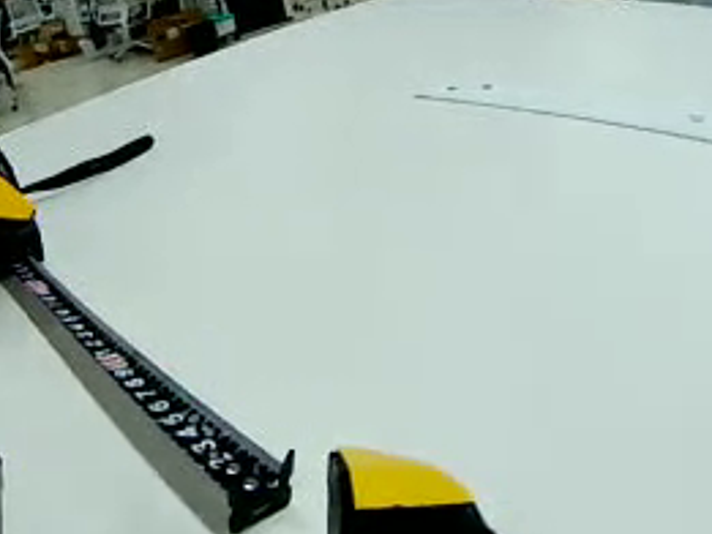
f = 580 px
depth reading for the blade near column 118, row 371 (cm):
22.0
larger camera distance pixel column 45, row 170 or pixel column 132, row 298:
pixel column 45, row 170
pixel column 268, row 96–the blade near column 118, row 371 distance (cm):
41.9
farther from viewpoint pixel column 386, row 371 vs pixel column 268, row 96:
pixel column 268, row 96
